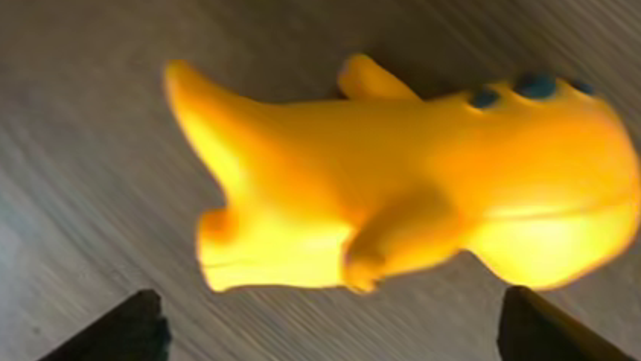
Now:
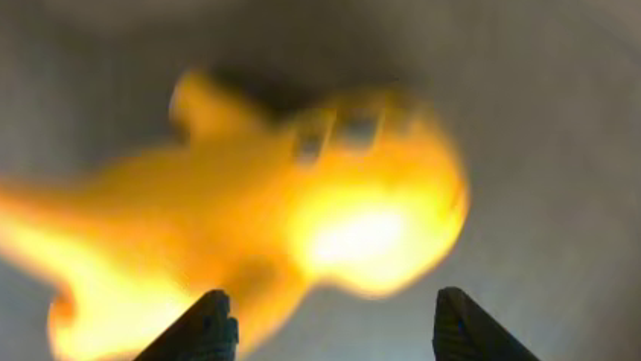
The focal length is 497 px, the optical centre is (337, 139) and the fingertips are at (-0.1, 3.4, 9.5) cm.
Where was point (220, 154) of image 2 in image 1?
[388, 108]
